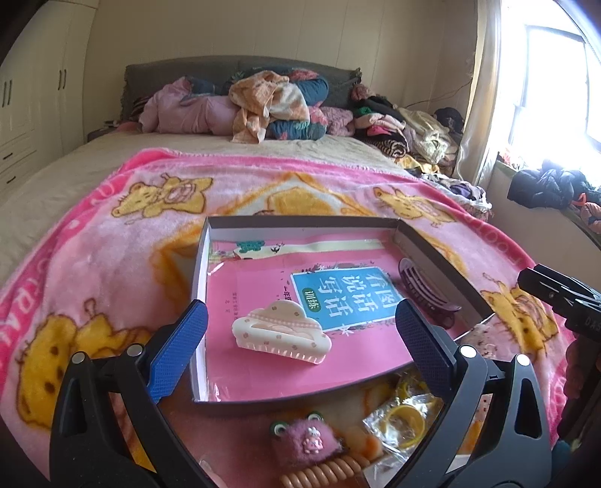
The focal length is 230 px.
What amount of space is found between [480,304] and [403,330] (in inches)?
8.02

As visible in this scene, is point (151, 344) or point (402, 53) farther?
point (402, 53)

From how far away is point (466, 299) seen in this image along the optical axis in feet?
0.742

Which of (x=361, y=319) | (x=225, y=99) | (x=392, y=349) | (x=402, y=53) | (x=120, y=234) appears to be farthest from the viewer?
(x=402, y=53)

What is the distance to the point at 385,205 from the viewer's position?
0.500m

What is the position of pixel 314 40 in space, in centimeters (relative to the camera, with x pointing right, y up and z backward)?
(13.8, 183.9, -155.6)

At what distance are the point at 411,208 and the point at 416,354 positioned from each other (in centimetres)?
50.2

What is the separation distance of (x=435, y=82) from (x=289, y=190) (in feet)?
8.405

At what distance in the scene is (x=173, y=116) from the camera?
1.023 m

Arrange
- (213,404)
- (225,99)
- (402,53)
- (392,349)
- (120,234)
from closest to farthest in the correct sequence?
(213,404) < (392,349) < (120,234) < (225,99) < (402,53)

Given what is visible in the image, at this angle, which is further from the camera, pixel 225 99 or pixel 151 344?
pixel 225 99

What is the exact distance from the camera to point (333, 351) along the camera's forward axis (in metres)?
0.181

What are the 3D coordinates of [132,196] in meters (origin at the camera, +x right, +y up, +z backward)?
(-0.343, 0.087, -0.378)

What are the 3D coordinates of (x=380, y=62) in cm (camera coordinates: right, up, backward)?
(80.8, 176.7, -171.9)

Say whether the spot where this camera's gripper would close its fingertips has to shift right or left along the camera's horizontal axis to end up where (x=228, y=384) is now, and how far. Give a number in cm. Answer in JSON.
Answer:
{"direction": "left", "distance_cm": 5.3}

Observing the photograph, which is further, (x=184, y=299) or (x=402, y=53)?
(x=402, y=53)

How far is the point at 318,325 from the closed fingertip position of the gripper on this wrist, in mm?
58

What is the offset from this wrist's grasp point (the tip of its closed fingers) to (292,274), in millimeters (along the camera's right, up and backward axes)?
(-8, -6, -131)

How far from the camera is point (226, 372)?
0.497ft

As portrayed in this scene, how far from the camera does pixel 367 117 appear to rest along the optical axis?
1461mm

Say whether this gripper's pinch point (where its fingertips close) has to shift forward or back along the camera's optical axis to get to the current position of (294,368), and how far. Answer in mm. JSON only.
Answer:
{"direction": "forward", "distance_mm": 34}

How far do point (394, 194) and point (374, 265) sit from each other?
0.358 metres

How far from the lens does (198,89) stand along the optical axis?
1.349 meters

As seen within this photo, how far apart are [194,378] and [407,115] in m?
2.113

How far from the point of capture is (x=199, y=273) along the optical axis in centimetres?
20.0

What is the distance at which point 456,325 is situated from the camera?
0.216 metres

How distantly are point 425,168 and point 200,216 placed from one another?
5.621 ft
